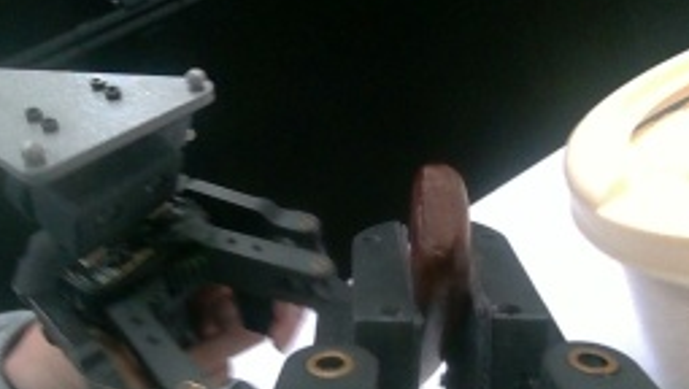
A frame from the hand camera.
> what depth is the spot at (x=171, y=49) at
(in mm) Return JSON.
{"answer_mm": 1073}
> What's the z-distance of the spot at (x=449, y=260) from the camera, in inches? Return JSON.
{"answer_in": 3.3}
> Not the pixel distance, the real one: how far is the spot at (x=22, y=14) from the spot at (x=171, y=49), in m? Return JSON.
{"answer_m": 0.232}
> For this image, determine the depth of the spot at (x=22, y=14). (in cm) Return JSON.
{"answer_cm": 99.4}
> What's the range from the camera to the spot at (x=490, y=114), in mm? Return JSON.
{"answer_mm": 1317}
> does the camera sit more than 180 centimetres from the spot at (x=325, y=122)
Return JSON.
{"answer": false}
